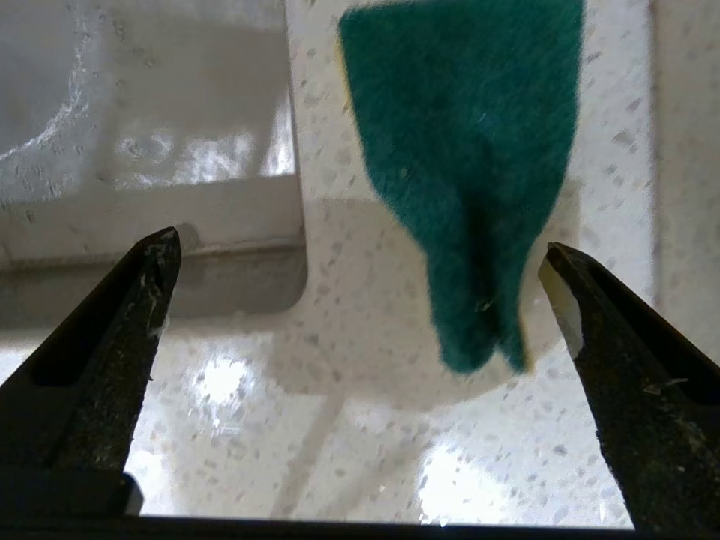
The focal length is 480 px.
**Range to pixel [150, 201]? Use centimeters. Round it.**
around 35 cm

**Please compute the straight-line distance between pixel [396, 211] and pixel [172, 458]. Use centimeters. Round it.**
around 10 cm

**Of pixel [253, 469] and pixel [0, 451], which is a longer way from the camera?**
pixel [253, 469]

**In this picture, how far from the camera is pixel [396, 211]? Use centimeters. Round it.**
around 13 cm

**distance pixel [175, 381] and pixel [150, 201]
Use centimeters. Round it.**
around 25 cm

